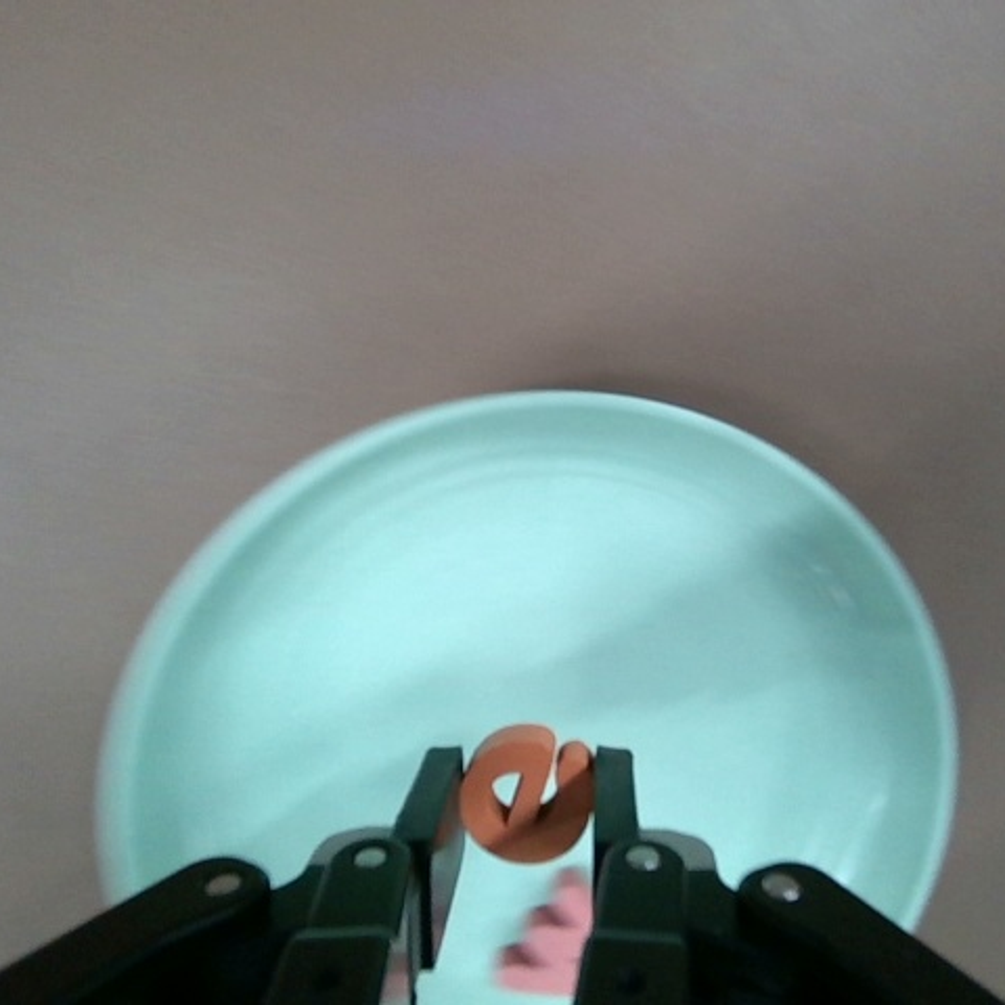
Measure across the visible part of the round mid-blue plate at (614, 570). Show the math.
True span: about 17.9 cm
Opposite edges: (142, 637), (943, 666)
Apparent span = sqrt((943 - 142)^2 + (666 - 637)^2) = 802 px
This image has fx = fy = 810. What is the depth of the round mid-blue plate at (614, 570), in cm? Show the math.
Distance from the camera = focal length * true span / apparent span = 810 * 17.9 / 802 = 18.1 cm
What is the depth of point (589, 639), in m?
0.202
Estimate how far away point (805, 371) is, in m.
0.204
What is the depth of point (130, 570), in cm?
19.1
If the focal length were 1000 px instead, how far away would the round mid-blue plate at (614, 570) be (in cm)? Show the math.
Distance from the camera = focal length * true span / apparent span = 1000 * 17.9 / 802 = 22.3 cm
